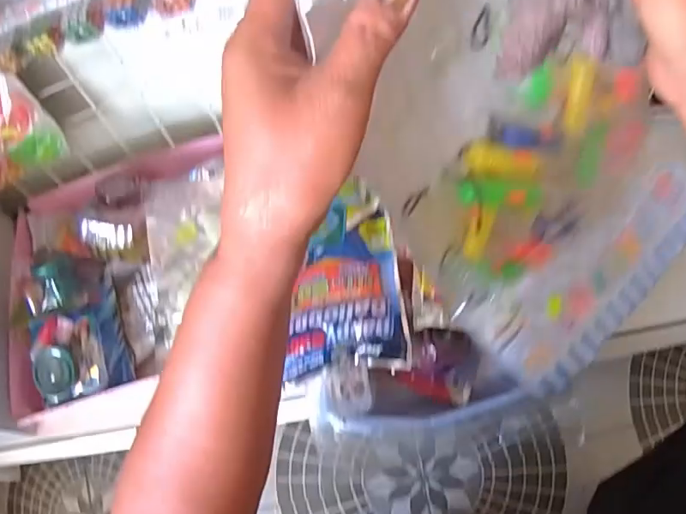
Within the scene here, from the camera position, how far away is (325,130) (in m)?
0.182

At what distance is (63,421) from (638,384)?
0.762 meters

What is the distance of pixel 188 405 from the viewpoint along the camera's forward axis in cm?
21.5

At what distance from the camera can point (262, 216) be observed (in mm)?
193

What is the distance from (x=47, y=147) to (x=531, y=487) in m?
0.750

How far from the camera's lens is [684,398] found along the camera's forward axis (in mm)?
616

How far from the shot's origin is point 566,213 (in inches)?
16.66

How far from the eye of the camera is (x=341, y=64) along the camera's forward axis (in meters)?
0.179

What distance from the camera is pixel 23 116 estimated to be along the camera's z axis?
0.503 m

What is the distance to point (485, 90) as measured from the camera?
340 millimetres

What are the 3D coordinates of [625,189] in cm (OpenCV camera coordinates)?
(27.7, -7.8, 47.1)

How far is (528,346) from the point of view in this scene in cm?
47.8

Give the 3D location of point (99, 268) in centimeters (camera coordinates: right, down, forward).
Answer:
(-29.0, 0.3, 57.8)

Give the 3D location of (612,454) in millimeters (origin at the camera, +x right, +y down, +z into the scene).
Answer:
(357, 255, 594)
